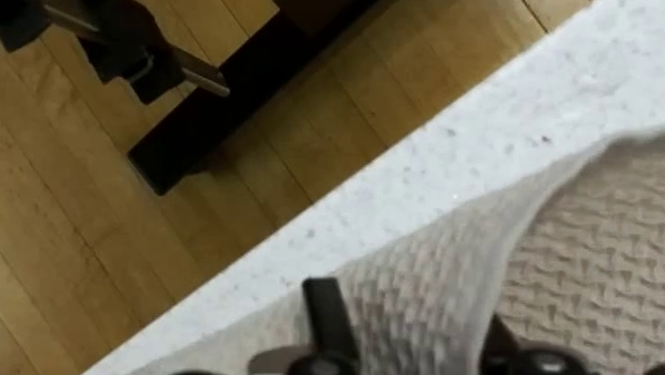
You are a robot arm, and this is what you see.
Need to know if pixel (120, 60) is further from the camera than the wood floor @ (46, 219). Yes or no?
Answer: No
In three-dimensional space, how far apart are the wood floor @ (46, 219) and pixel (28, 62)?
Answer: Roughly 22.4 cm
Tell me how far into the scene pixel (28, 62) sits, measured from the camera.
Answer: Roughly 112.6 cm
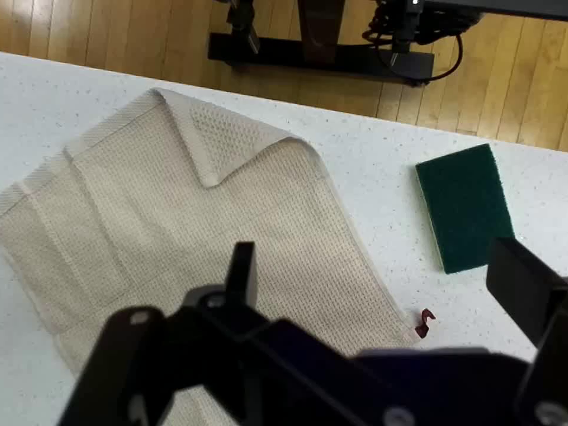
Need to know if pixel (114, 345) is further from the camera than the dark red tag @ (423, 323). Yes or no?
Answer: No
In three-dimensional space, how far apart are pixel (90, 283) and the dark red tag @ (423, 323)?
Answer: Roughly 34.3 cm
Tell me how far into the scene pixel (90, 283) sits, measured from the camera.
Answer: Roughly 45.2 cm
